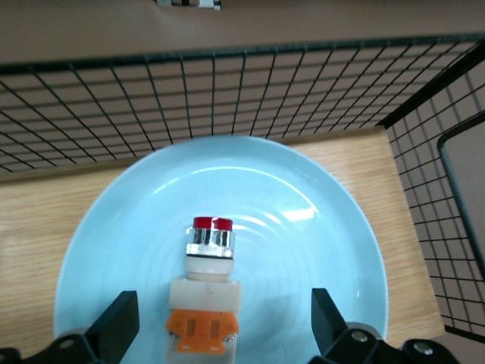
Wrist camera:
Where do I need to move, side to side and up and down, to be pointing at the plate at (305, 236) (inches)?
Right: 2.1 inches, up: 0.8 inches
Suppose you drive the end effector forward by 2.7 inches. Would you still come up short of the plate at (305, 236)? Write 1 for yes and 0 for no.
0
